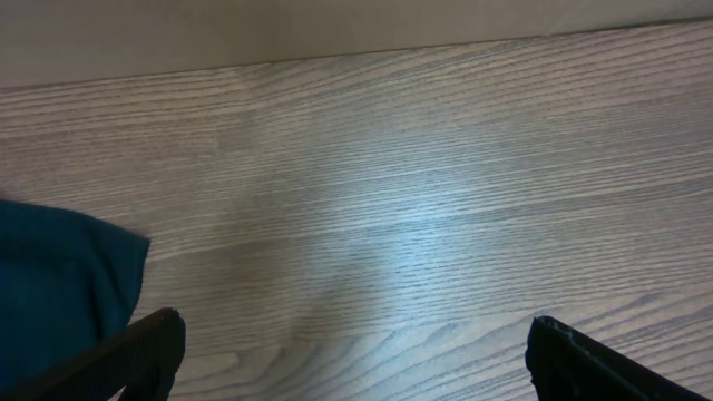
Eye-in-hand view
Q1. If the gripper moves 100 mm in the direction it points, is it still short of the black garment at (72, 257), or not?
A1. yes

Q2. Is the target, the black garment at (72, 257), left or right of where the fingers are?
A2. left

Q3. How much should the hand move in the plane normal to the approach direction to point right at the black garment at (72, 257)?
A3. 233 mm to the left, 99 mm down

